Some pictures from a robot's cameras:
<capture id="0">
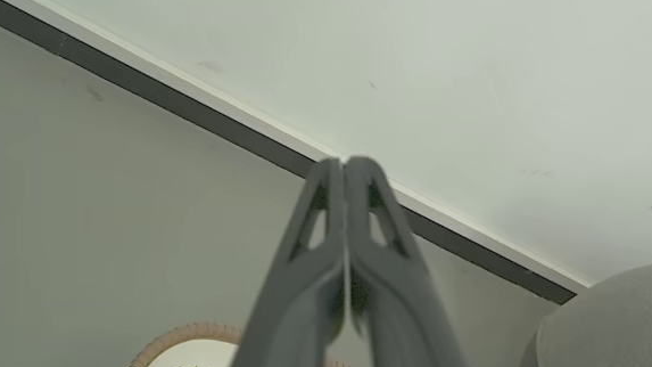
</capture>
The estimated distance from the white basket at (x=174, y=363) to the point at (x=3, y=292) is 20.0 centimeters.
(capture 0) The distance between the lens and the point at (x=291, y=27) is 69.4 centimeters.
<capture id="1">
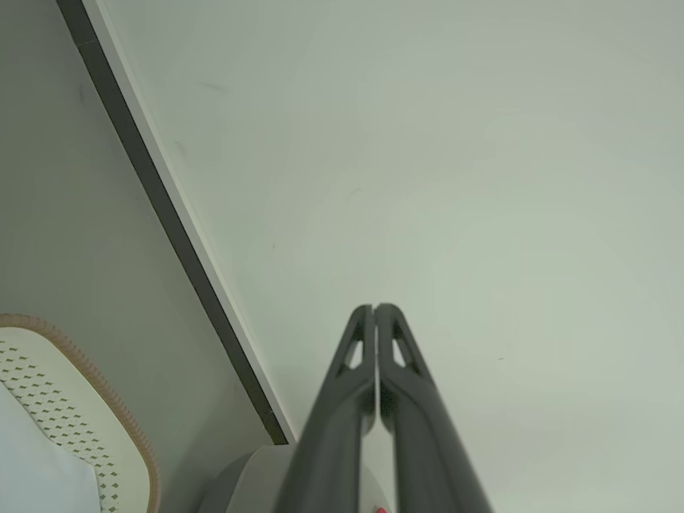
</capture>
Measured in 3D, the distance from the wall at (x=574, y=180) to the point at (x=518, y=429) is 58.2 centimeters.
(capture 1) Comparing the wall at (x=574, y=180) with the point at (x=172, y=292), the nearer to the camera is the wall at (x=574, y=180).
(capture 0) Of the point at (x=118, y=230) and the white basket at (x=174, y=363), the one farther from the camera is the point at (x=118, y=230).
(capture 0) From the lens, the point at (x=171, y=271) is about 64.0 centimeters away.
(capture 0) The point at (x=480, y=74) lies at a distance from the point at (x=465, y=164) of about 15.4 centimeters.
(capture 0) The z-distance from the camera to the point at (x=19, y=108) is 66.0 centimeters.
